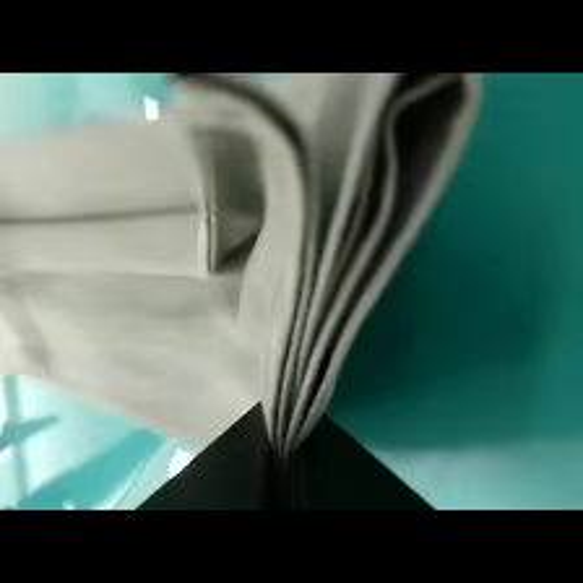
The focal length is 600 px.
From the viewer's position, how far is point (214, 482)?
11.3 centimetres

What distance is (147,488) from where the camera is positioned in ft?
0.907

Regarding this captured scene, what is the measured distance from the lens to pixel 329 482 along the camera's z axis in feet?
0.368

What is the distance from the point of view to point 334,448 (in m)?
0.127
